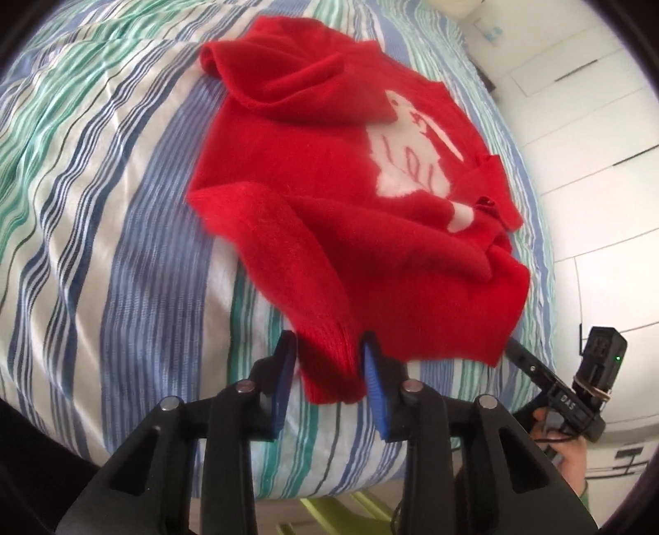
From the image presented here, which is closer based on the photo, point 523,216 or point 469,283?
point 469,283

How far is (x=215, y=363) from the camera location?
0.106m

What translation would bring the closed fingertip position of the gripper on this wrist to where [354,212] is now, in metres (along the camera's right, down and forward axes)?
(0.015, -0.067, 0.005)

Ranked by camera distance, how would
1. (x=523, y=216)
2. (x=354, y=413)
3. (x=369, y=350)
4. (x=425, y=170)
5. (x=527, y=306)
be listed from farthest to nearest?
1. (x=523, y=216)
2. (x=527, y=306)
3. (x=425, y=170)
4. (x=354, y=413)
5. (x=369, y=350)

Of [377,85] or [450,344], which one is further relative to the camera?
[377,85]

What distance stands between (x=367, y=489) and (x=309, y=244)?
0.202 m

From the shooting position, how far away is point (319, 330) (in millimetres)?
110

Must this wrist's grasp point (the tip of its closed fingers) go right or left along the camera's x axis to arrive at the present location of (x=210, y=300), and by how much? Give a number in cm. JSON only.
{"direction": "left", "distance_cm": 5.6}

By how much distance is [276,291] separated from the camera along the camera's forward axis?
0.367 feet

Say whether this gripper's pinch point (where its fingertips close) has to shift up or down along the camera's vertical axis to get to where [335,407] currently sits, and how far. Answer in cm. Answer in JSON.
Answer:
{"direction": "down", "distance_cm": 4.1}

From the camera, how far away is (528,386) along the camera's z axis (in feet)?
0.980

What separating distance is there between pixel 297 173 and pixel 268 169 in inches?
0.71

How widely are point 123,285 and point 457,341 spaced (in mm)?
229

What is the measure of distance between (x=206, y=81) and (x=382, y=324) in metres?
0.217

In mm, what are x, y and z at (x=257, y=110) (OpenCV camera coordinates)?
(-46, -109, 142)

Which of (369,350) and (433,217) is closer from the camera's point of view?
(369,350)

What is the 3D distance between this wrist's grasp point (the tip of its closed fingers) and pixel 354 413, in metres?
0.052

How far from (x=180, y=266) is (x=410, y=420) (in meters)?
0.116

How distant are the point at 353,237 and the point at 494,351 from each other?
193 millimetres

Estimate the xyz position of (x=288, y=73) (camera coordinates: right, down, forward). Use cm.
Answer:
(-2.9, -15.1, 14.9)

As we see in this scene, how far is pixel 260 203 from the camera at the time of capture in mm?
105

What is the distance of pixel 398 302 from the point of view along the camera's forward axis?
0.160m

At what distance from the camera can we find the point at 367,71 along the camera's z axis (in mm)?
232

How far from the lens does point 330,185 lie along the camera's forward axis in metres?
0.156

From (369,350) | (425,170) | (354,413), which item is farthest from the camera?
(425,170)

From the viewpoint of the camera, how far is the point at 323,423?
0.124 metres

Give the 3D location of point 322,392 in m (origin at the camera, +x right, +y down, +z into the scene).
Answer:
(-0.002, 0.059, 0.117)
